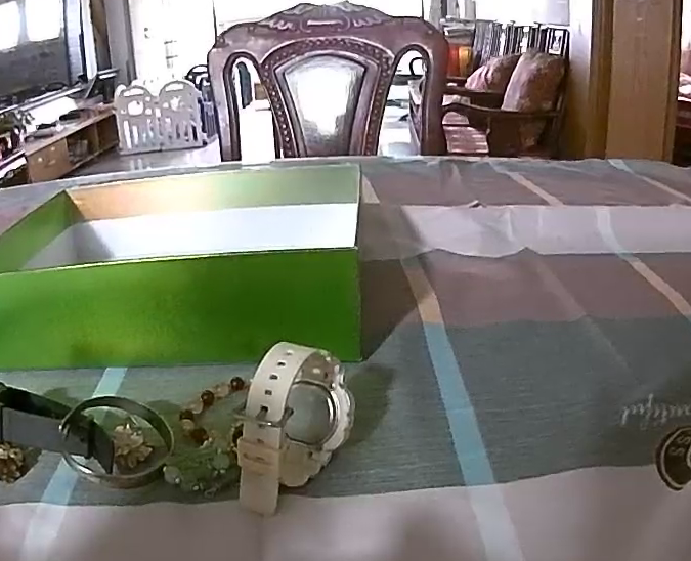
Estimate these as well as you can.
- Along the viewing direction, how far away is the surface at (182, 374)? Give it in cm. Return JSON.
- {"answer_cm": 37.3}
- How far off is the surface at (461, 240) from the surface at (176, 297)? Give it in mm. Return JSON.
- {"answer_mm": 267}
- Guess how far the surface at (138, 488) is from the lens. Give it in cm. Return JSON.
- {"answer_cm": 28.1}
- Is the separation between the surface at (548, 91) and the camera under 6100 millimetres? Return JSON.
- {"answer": true}
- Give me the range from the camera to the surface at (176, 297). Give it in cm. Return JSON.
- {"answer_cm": 36.0}
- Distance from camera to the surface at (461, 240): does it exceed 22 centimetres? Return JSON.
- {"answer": true}
